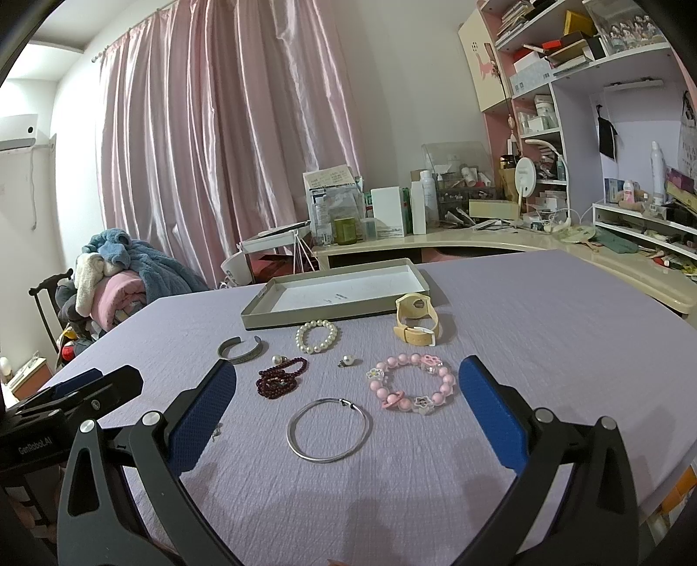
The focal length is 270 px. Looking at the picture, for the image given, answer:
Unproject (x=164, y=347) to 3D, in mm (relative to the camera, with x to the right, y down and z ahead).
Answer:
(-324, 113, 385)

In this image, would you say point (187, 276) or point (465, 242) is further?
point (187, 276)

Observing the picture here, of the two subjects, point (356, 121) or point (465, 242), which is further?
point (356, 121)

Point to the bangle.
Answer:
[330, 430]

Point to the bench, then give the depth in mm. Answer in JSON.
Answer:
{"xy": [545, 314], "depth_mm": 300}

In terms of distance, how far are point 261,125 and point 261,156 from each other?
16.0cm

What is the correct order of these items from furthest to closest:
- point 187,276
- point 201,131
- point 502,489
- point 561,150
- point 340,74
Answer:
point 187,276, point 201,131, point 340,74, point 561,150, point 502,489

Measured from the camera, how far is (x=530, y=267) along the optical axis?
463mm

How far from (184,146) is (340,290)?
1.27 meters

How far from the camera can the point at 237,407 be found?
241 millimetres

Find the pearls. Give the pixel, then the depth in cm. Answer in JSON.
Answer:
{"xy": [317, 336], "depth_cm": 36.3}

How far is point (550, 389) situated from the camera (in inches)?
7.20

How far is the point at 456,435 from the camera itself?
0.17 m

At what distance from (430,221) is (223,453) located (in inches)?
44.00

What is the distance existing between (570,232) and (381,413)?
88.1 centimetres

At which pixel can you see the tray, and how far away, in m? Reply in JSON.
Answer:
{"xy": [305, 315], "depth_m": 0.394}

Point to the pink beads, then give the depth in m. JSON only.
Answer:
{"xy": [412, 383], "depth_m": 0.243}

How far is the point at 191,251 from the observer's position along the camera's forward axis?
1265mm

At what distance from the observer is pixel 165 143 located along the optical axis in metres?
1.11

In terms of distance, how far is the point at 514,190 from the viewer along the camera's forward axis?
968mm

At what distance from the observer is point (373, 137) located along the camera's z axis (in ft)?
3.77

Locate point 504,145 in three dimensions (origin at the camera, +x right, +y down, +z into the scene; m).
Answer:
(0.820, -0.722, 1.100)
